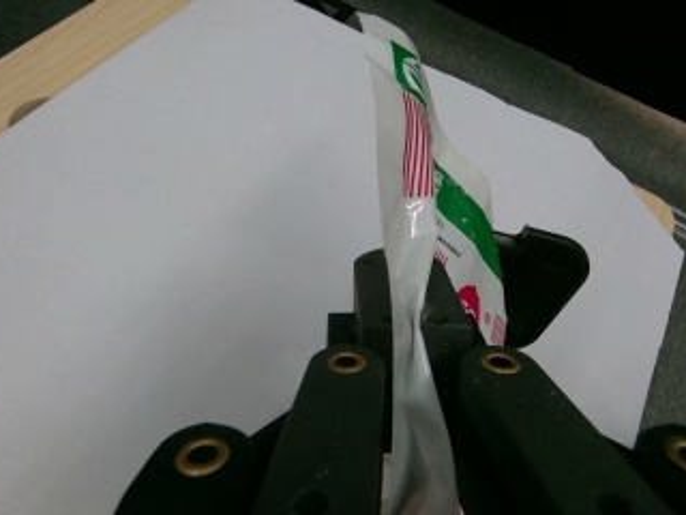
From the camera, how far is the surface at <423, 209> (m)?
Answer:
0.093 m
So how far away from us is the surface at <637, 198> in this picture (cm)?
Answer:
37.7 cm
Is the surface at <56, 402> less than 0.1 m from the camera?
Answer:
nope
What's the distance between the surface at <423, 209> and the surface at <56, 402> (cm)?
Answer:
28.4 cm
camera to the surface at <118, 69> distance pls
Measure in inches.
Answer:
16.2 in
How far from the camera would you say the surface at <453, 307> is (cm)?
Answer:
8.8 cm
